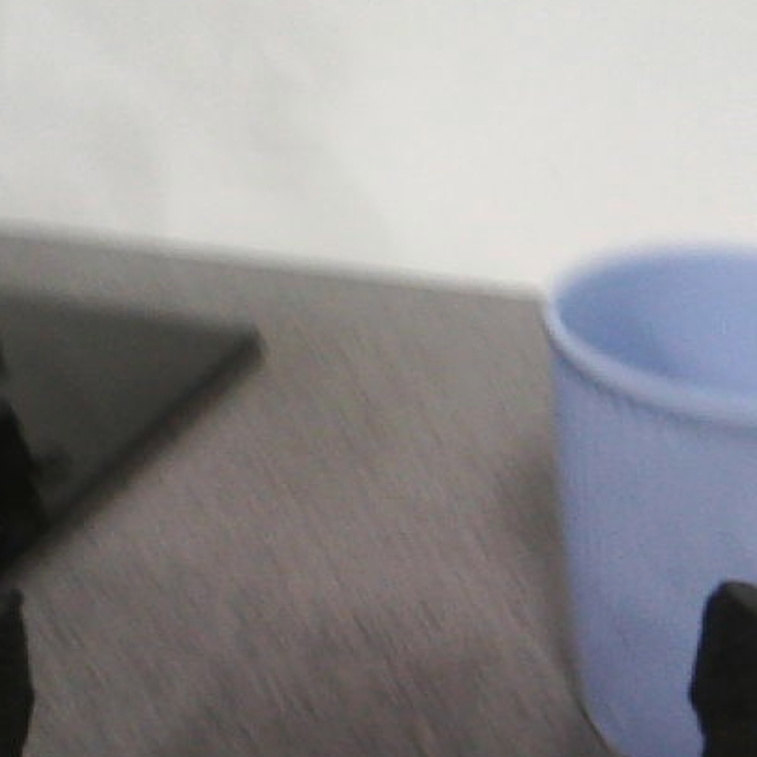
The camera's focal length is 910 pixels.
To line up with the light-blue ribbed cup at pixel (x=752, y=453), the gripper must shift right.
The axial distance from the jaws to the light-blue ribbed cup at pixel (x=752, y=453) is 2 inches.
